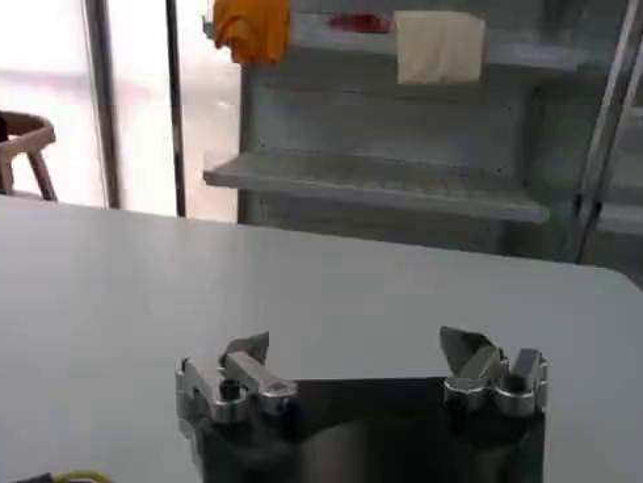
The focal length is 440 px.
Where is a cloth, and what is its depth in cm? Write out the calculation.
Pixel: (440, 36)
Endpoints: (398, 47), (483, 47)
Size in the image = 483 − 398 = 85 px
Real size ≈ 19.3 cm
Depth = focal length × real size ÷ size in the image = 440 × 19.3 ÷ 85 = 99.9 cm
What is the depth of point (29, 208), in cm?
60.9
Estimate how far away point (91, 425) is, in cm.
25.9
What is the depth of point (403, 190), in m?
1.136
